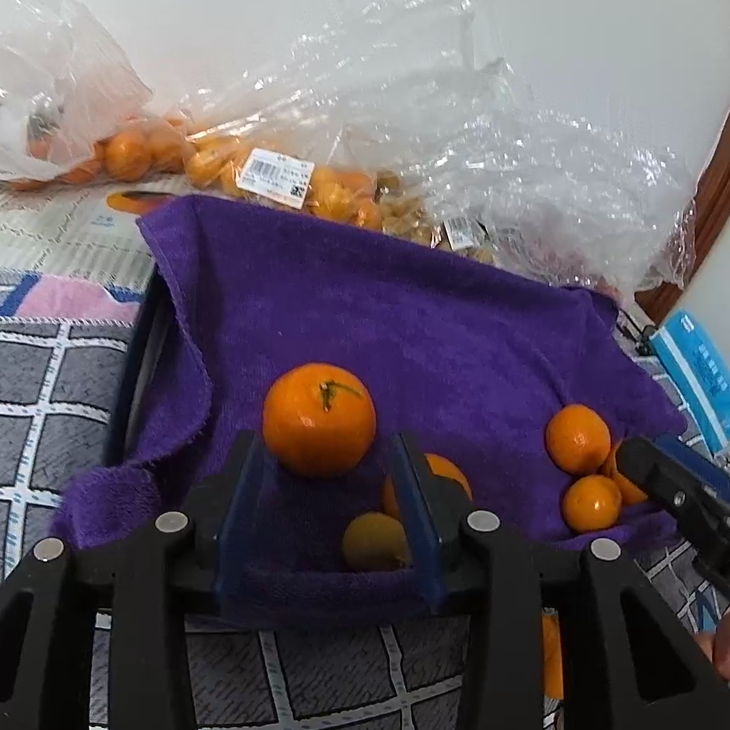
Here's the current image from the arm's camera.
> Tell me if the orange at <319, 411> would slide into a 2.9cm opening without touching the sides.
nope
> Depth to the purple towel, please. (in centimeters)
The camera sees the purple towel at a depth of 25.4cm.
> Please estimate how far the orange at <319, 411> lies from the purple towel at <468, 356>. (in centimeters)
The distance from the orange at <319, 411> to the purple towel at <468, 356> is 14.5cm.
